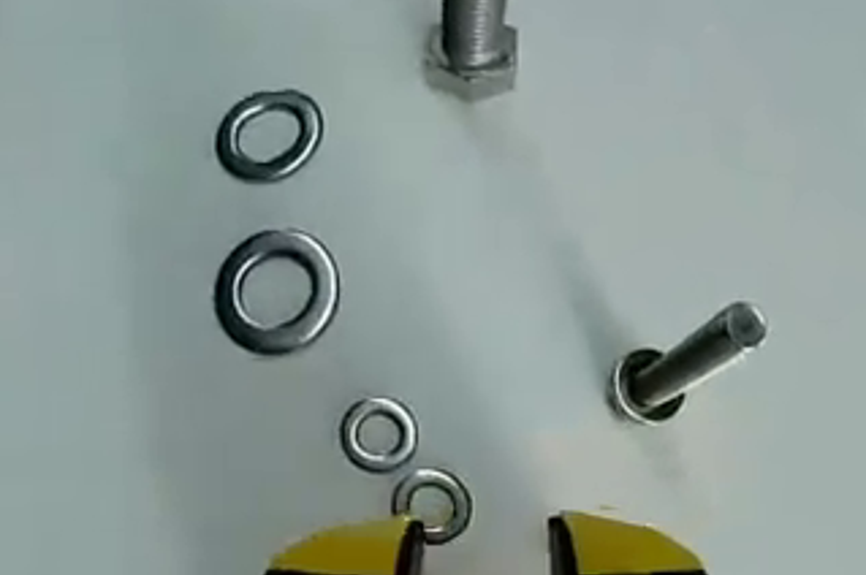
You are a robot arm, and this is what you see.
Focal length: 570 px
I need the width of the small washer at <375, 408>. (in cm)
about 1.9 cm
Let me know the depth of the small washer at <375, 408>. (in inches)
about 5.6 in
